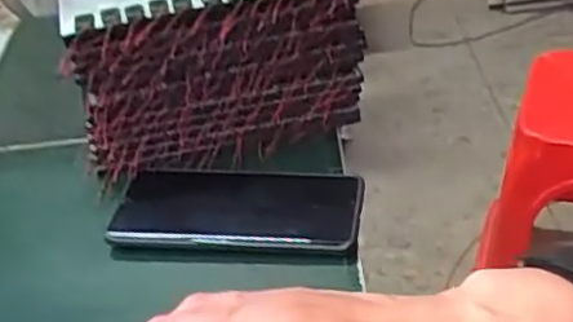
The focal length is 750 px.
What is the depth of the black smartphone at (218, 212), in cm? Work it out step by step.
Edges: (116, 209), (360, 217)
True size parallel to the image plane ~ 16.4 cm
Apparent size = sqrt((360 - 116)**2 + (217 - 209)**2) = 244 px
Depth = focal length * true size / apparent size = 750 * 16.4 / 244 = 50.4 cm
